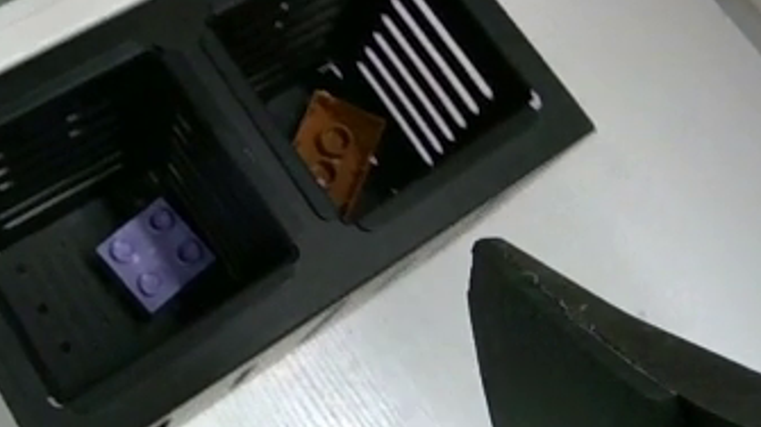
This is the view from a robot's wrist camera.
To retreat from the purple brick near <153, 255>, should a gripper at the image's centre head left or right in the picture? right
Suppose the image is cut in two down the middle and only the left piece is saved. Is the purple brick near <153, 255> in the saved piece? yes
